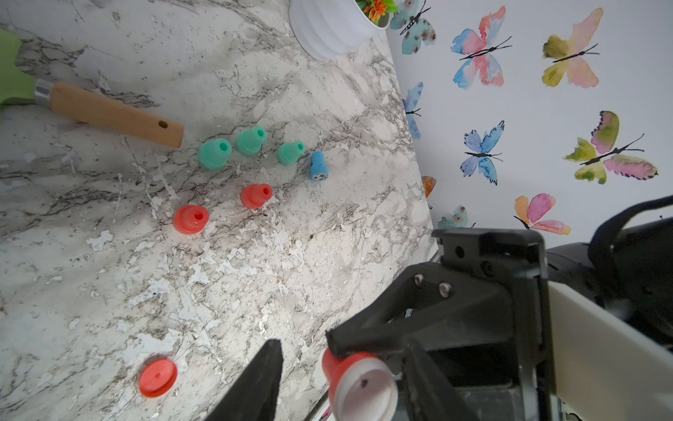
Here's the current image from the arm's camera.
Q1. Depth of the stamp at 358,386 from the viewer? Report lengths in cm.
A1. I'd estimate 8.6 cm.

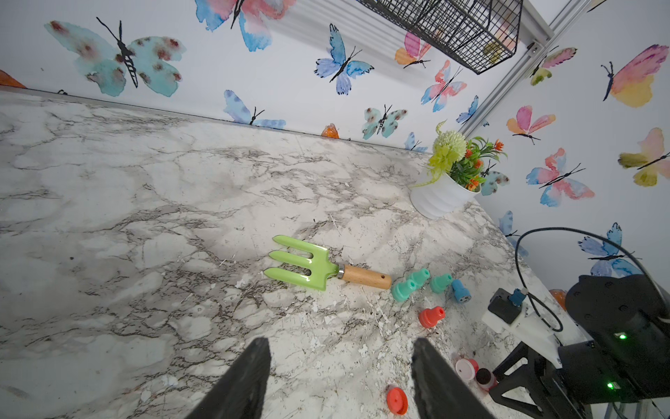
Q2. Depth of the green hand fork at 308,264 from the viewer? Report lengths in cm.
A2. I'd estimate 34.5 cm.

